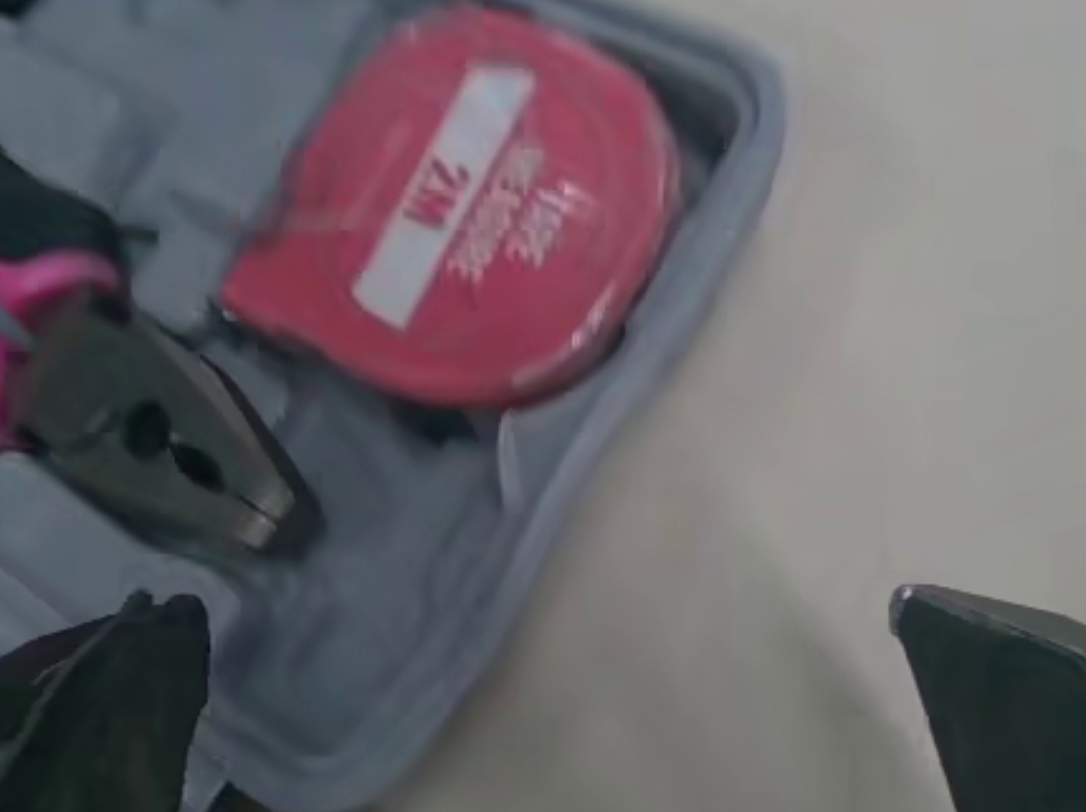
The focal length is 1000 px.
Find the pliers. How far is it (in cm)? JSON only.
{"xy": [137, 423], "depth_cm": 14.8}
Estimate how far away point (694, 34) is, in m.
0.145
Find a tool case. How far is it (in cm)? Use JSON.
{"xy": [160, 84], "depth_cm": 17.8}
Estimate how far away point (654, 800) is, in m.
0.138
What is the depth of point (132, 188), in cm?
17.3
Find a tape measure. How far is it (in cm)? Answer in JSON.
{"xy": [464, 246], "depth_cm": 14.0}
